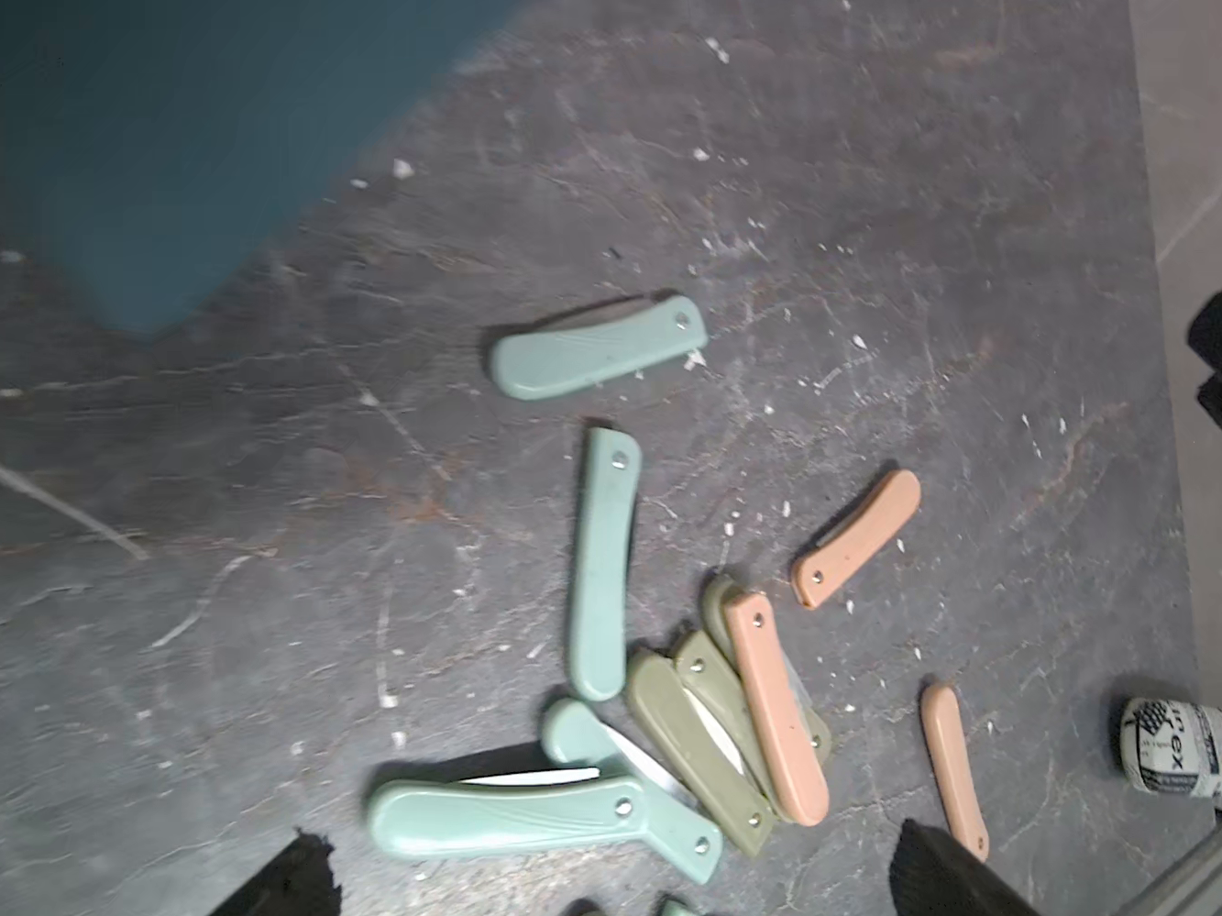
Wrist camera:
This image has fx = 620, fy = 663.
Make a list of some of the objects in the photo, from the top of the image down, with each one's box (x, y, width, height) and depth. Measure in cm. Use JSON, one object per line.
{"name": "teal folding knife", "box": [491, 295, 216, 105], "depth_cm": 23.5}
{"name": "teal folding knife", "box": [567, 428, 75, 273], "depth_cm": 23.1}

